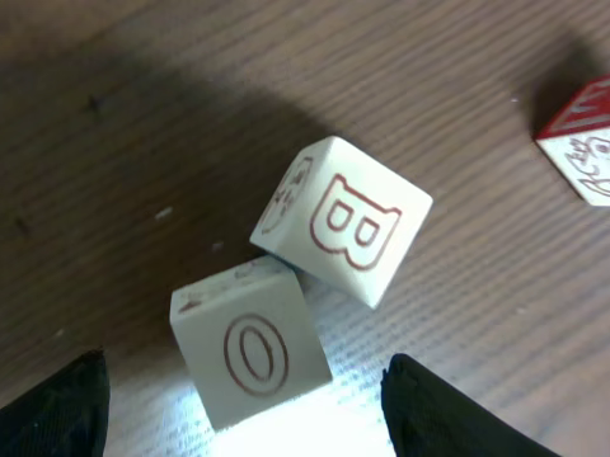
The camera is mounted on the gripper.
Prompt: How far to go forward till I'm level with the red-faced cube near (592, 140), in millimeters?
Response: 46mm

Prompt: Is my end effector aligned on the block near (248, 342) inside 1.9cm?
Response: yes

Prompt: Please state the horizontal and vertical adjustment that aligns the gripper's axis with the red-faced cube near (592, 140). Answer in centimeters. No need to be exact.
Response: 10cm right; 4cm up

